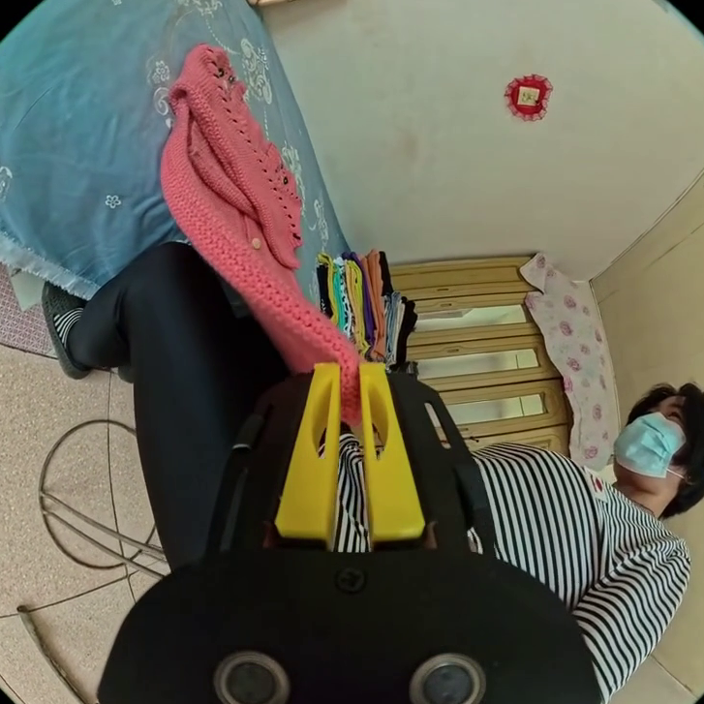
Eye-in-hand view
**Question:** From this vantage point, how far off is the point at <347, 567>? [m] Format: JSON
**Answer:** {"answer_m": 0.045}

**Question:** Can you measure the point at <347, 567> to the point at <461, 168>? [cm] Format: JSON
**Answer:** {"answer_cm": 184.6}

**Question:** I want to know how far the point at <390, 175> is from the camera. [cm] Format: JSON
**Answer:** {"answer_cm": 142.8}

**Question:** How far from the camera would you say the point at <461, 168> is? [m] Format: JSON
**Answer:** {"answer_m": 1.340}

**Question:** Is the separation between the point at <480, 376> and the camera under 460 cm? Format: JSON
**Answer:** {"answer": true}

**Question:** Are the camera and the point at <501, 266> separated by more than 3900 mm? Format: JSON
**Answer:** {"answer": false}

